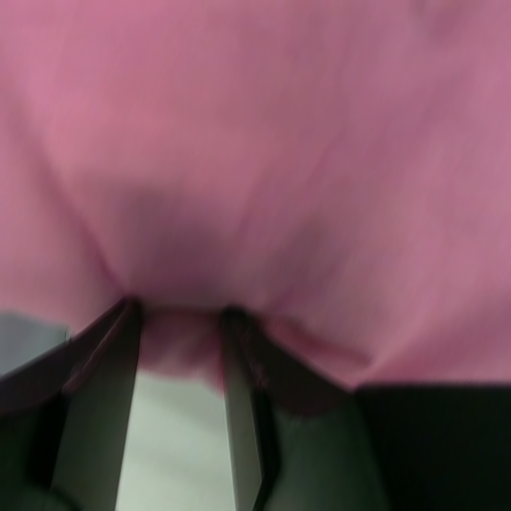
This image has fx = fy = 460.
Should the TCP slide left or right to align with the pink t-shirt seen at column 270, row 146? Right
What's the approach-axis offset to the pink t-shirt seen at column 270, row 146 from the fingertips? 2.6 cm
